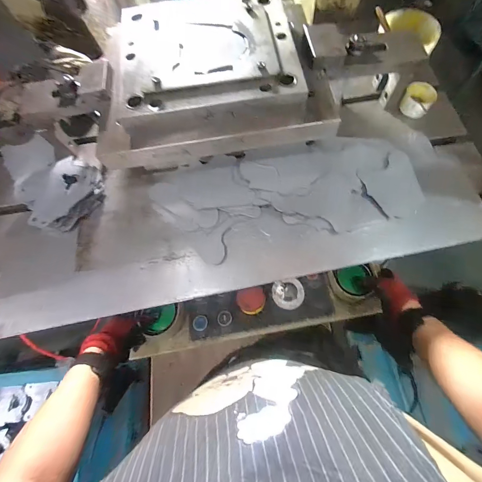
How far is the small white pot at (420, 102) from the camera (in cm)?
66.0
